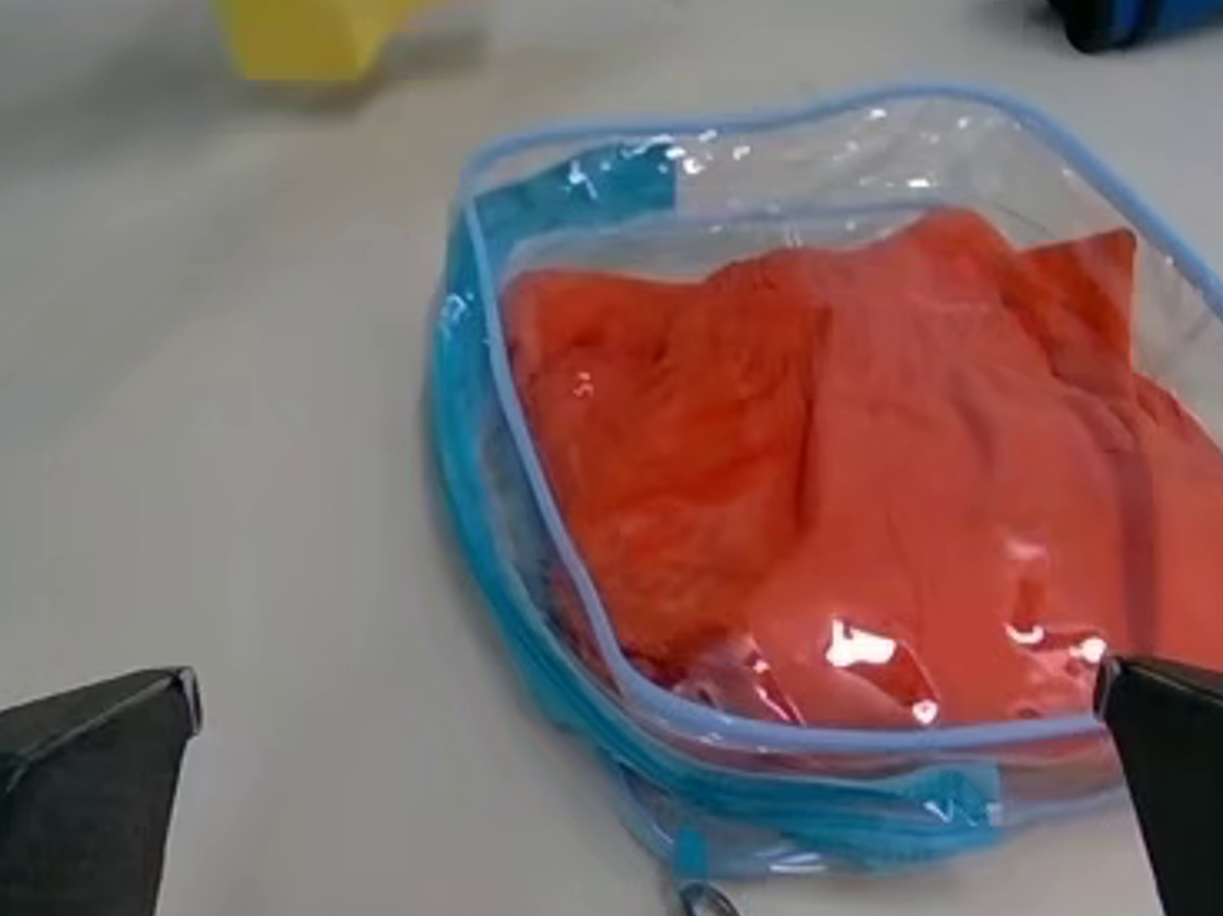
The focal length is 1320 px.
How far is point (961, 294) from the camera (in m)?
0.34
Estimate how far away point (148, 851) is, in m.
0.09
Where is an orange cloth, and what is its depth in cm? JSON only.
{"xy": [874, 481], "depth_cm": 28.7}
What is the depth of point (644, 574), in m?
0.27
